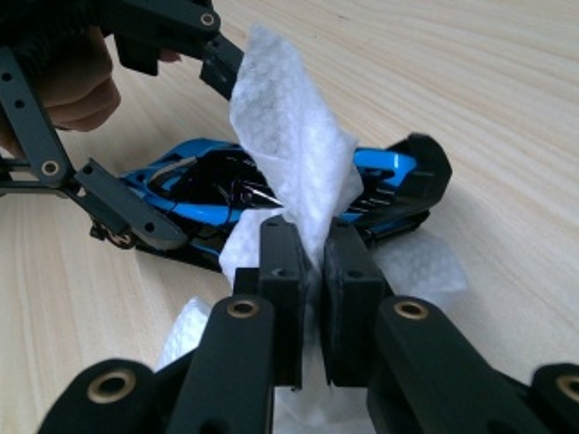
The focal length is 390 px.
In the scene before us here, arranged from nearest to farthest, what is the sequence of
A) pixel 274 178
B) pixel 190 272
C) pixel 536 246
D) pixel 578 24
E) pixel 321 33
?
pixel 274 178 → pixel 536 246 → pixel 190 272 → pixel 578 24 → pixel 321 33

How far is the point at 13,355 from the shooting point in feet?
0.569

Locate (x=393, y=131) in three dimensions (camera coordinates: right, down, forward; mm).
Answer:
(51, -42, 198)

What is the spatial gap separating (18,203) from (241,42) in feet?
0.657

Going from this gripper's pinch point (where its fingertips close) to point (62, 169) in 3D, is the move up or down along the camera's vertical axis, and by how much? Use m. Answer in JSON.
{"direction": "up", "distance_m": 0.022}

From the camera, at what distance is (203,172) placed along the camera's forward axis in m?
0.169

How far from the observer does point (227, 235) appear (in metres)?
0.151

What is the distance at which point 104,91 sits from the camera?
18.5 centimetres

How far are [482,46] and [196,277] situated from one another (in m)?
0.196

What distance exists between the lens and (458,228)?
155 mm

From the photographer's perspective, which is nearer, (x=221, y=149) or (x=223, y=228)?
(x=223, y=228)

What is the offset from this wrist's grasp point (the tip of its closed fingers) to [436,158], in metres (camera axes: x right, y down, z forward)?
(0.043, -0.024, 0.008)

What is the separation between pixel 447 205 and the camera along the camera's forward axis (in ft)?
0.534

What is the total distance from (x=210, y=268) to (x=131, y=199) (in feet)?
0.186

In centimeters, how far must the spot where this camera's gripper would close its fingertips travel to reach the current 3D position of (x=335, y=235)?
2.2

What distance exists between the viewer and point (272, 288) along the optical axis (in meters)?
0.075

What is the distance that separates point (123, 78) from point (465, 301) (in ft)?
1.038

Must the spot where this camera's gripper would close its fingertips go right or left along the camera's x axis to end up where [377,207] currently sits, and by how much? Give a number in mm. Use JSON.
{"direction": "right", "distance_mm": 25}

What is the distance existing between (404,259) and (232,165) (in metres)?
0.085

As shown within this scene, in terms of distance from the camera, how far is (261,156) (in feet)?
0.376

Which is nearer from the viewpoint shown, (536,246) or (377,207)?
(377,207)

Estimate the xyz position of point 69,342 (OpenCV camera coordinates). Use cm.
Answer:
(-9.9, 5.6, 16.9)

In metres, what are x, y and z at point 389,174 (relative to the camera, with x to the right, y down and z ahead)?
(0.032, -0.014, 0.128)

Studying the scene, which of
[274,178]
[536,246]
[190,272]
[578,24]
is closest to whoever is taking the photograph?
[274,178]

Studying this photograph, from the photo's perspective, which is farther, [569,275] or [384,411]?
[569,275]

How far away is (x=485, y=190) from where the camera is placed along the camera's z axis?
162 millimetres
